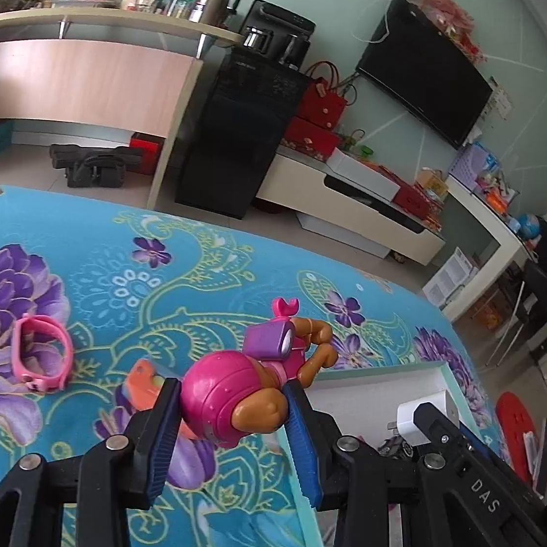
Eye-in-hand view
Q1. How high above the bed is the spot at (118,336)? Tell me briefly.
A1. It's 0.0 cm up.

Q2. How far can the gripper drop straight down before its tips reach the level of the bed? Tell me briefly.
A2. The drop is 9.5 cm.

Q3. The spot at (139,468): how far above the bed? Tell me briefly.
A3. It's 12.8 cm up.

